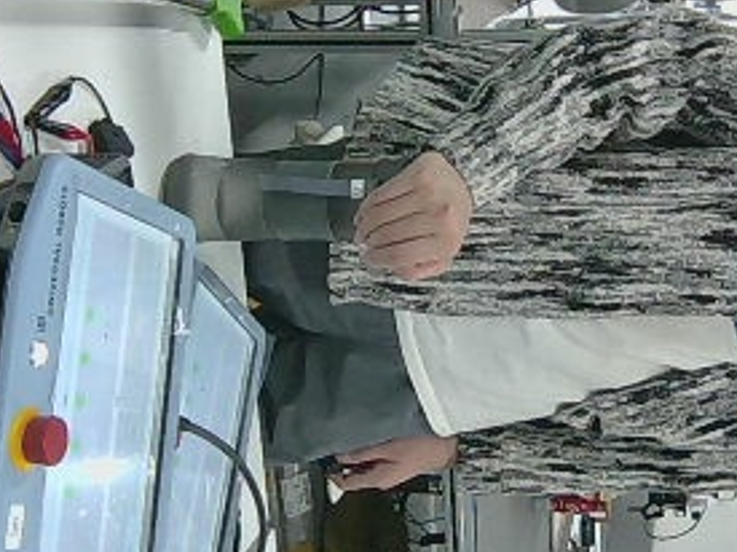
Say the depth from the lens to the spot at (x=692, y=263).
Approximately 108.2 cm
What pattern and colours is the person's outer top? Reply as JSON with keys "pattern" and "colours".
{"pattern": "streaked", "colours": ["black", "white"]}
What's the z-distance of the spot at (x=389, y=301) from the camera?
Approximately 116.4 cm
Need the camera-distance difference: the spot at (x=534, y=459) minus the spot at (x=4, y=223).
Approximately 45.5 cm
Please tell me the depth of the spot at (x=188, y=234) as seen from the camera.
Approximately 94.6 cm
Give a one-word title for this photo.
Workshop
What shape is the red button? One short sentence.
The red button is round.
